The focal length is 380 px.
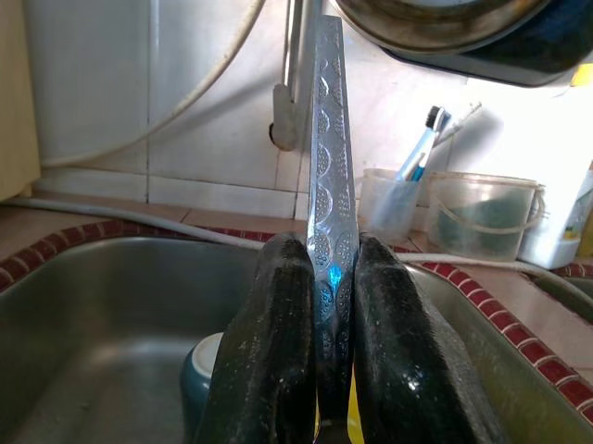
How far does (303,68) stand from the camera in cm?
43.7

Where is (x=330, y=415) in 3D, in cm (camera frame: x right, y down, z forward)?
(0.6, 3.8, 7.3)

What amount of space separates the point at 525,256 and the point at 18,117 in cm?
58.3

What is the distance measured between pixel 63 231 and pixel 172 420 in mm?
209

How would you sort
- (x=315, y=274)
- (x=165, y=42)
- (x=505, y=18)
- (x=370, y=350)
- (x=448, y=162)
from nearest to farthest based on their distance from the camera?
(x=370, y=350)
(x=315, y=274)
(x=505, y=18)
(x=165, y=42)
(x=448, y=162)

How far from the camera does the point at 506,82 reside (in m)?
0.46

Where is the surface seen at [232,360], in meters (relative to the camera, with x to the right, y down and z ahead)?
(-0.011, 0.023, 0.061)

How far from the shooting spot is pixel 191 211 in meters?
0.47

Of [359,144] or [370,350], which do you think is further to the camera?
[359,144]

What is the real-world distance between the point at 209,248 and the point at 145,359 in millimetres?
139

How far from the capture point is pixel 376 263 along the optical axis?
78 millimetres

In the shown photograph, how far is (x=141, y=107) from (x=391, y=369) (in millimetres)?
462

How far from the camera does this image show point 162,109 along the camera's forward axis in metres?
0.44

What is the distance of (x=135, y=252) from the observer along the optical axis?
15.46 inches

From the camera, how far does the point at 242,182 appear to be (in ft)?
1.56

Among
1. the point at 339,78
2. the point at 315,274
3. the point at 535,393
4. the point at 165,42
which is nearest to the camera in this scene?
the point at 315,274

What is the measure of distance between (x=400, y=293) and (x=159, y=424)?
35.7 centimetres

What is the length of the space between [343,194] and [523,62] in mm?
433

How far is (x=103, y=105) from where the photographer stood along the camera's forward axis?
1.428 feet

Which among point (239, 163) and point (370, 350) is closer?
point (370, 350)

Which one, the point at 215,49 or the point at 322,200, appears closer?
the point at 322,200

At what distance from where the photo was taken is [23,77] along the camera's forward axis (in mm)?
384

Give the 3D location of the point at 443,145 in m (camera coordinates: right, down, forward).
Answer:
(0.184, -0.099, 0.481)
